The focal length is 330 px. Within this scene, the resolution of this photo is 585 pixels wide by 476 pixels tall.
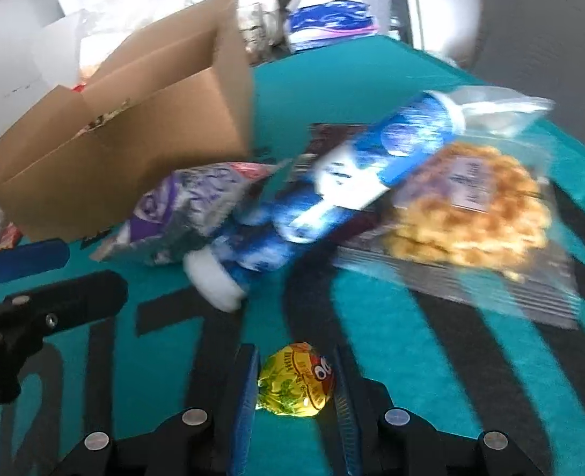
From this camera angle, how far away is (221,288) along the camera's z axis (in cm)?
13.8

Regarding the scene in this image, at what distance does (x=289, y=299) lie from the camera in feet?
0.508

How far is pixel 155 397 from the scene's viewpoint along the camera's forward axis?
0.134 metres

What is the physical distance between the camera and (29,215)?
223 millimetres

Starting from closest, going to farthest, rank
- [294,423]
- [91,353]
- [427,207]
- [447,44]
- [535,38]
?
[294,423] < [427,207] < [91,353] < [535,38] < [447,44]

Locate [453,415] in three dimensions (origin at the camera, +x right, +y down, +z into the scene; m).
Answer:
(0.060, 0.064, 0.098)

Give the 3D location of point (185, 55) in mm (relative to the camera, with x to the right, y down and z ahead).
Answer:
(-134, -235, 360)

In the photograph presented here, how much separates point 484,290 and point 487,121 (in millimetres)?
123

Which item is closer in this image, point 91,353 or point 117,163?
point 91,353

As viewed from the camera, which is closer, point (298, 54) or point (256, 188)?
point (256, 188)

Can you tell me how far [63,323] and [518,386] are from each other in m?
0.170

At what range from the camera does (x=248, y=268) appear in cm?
13.9

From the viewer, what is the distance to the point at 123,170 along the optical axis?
0.695 ft

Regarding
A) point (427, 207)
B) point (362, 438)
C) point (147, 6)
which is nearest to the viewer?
point (362, 438)

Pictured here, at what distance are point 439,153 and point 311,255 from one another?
0.289 feet

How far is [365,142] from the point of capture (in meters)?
0.136

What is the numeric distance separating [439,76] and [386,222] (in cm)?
24.8

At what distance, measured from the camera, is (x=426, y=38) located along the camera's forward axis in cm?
164.7

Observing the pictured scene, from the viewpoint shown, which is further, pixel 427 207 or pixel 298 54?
pixel 298 54

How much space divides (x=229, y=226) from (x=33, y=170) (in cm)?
18.3

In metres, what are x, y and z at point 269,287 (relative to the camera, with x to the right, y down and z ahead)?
(-0.011, 0.024, 0.163)

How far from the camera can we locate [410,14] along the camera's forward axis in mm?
1550

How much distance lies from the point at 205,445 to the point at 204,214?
0.103 m
